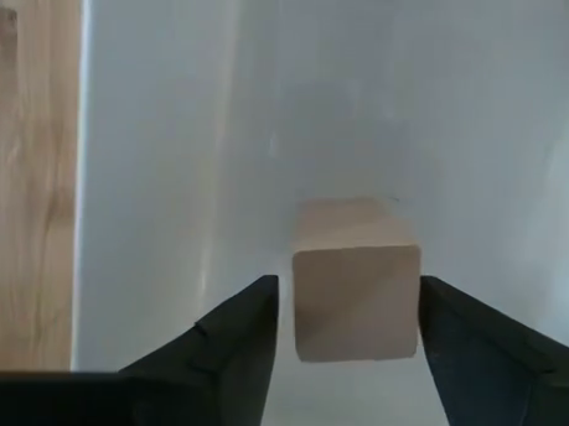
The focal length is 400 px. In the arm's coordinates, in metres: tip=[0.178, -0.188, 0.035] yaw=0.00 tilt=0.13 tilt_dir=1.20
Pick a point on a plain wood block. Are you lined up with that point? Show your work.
Plain wood block: pixel (357, 255)
Spot straight below the gripper: (354, 296)
Gap right in the picture: about -0.001 m
Gap up in the picture: about 0.015 m
Picture right, in the arm's axes = (cos(yaw), sin(yaw)) = (cos(0.00), sin(0.00)) = (1.000, 0.000)
Picture up, in the arm's axes = (-sin(yaw), cos(yaw)) = (0.000, 1.000)
Move = gap right * picture right + gap up * picture up = -0.001 * (1.000, 0.000) + 0.015 * (0.000, 1.000) = (-0.001, 0.015) m
New position = tip + move = (0.178, -0.188) + (-0.001, 0.015) = (0.177, -0.173) m
Length of the move = sqrt((-0.001)^2 + 0.015^2) = 0.015 m
Lined up (within 0.02 m)? 0.015 < 0.02, so yes
